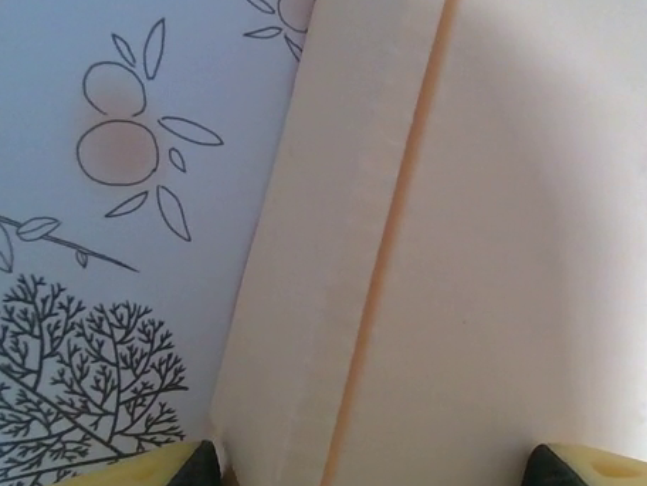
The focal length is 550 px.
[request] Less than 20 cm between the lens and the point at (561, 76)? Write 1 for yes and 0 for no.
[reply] 1
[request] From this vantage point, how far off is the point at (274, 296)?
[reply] Roughly 8.9 cm.
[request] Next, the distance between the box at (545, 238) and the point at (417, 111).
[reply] About 3.0 cm apart.
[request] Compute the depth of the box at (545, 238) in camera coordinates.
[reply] Depth: 8.7 cm.
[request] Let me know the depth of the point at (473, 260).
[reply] Approximately 8.3 cm.
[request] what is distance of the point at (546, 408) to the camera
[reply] Approximately 9.1 cm.
